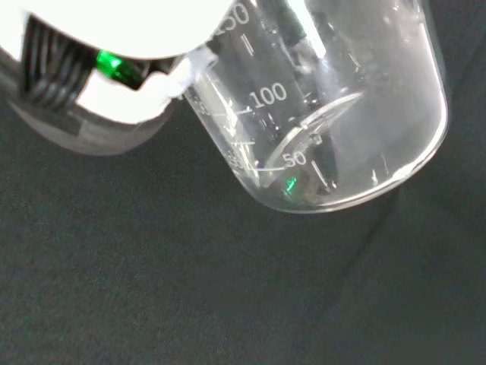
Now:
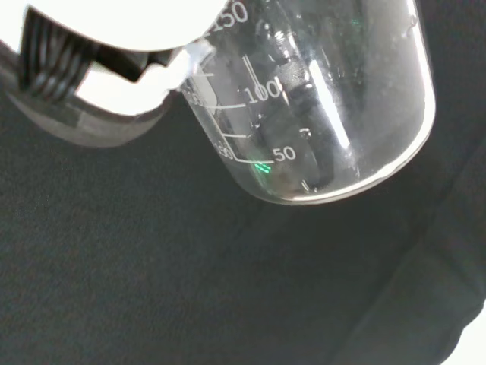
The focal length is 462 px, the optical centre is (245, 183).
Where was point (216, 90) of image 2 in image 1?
[221, 96]
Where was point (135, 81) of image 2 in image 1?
[136, 89]
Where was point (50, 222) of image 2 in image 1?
[98, 296]
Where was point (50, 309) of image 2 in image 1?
out of view
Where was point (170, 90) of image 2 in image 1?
[172, 99]
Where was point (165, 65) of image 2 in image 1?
[167, 73]
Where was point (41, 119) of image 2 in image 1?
[42, 127]
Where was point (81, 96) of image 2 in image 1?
[82, 104]
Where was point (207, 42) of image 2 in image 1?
[209, 49]
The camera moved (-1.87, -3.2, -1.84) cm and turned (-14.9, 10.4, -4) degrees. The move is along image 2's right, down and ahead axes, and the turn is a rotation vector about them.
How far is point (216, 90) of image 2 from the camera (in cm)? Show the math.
Match in image 1: (221, 96)
Lens distortion: small
Without the rotation = (221, 96) rotated by (14.9, -10.4, 4) degrees = (140, -47)
Shift in y = -47 - 90 = -137 px
Pixels from centre = -47 - 183 = -230 px
Depth = (focal length * move down - pixels from centre * move ahead) / shift = (462 * (-3.2) - (-230) * (-1.84)) / (-137) = (-1478.4 - 423.2) / (-137) = -1901.6 / (-137) = 13.9 cm
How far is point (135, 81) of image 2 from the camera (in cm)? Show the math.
Match in image 1: (136, 89)
Lens distortion: small
Without the rotation = (136, 89) rotated by (14.9, -10.4, 4) degrees = (39, -70)
Shift in y = -70 - 81 = -151 px
Pixels from centre = -70 - 183 = -253 px
Depth = (focal length * move down - pixels from centre * move ahead) / shift = (462 * (-3.2) - (-253) * (-1.84)) / (-151) = (-1478.4 - 465.52) / (-151) = -1943.92 / (-151) = 12.9 cm
